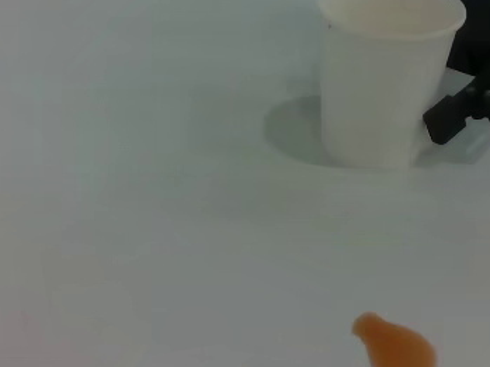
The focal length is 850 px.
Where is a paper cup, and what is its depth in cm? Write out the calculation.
Location: (382, 92)
Edge pixels: (320, 72), (442, 72)
Apparent span = 442 - 320 = 122 px
Real span ≈ 5.9 cm
Distance from the camera = focal length · real span / apparent span = 850 · 5.9 / 122 = 41.1 cm
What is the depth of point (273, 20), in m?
0.585
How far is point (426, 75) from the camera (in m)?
0.409
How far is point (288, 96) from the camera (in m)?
0.498
